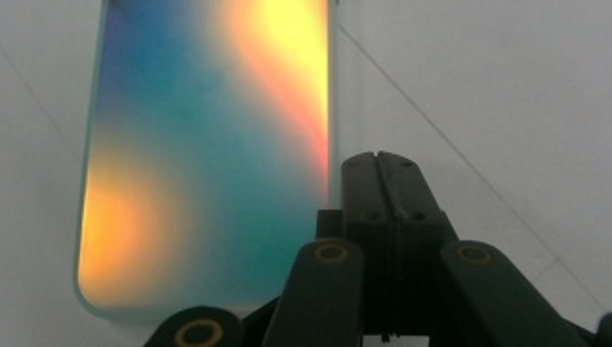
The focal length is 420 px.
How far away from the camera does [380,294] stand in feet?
0.252

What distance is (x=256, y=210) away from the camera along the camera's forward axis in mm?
124

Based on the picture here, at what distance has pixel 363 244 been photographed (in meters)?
0.077

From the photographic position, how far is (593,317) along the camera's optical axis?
10.6 cm

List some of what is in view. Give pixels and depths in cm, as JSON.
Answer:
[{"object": "counter", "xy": [553, 82], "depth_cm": 12.0}, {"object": "iridescent phone case", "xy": [206, 119], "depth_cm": 13.1}]

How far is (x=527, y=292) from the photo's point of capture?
0.196ft

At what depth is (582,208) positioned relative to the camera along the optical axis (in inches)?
4.40

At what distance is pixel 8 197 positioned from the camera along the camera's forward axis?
0.449ft

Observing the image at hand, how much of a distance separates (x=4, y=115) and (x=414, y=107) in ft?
0.437

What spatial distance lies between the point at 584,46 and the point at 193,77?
123 mm

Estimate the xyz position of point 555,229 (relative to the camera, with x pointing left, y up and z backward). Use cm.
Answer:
(-7.1, -1.6, -11.2)

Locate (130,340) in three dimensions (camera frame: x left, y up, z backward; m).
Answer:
(0.050, -0.048, -0.123)

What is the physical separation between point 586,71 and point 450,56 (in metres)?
0.041

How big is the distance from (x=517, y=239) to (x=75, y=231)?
0.431ft

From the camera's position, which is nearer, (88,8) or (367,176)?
(367,176)

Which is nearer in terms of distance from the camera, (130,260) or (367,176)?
(367,176)

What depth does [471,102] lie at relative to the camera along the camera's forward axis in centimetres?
12.2

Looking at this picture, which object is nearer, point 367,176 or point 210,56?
point 367,176
